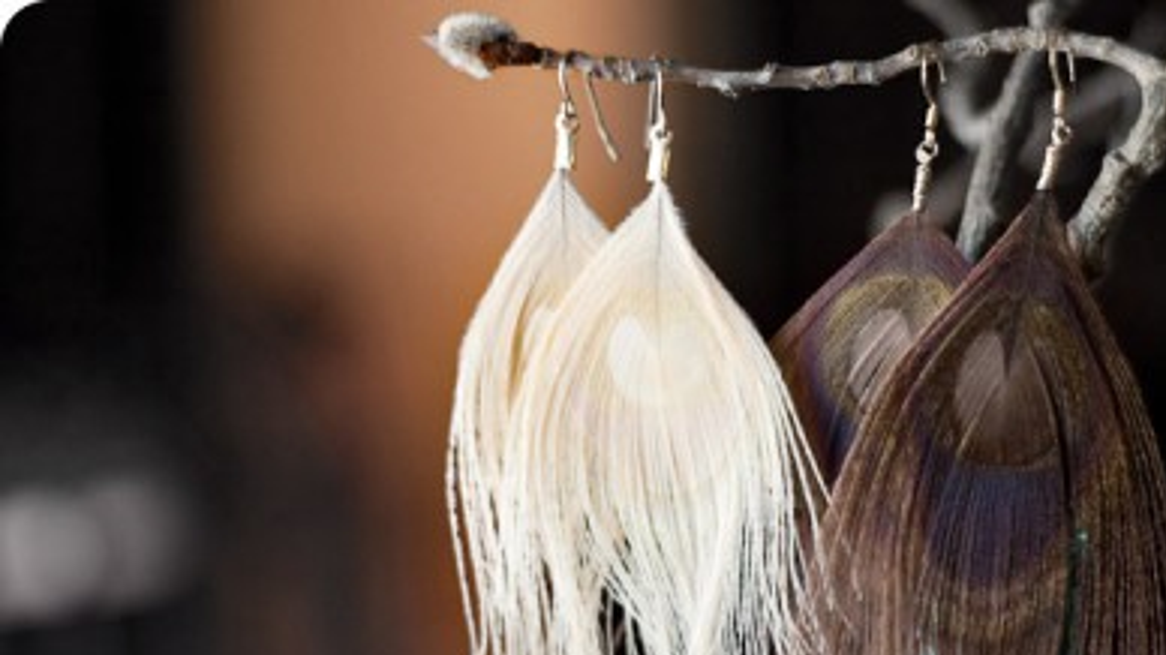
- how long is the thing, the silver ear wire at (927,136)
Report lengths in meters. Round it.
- Best guess, 0.02 m.
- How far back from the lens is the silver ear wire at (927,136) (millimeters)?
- Approximately 289 mm.
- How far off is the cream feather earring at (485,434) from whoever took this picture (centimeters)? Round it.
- The cream feather earring at (485,434) sits about 31 cm away.
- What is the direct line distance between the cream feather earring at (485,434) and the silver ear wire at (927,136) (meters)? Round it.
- Roughly 0.07 m in a straight line.
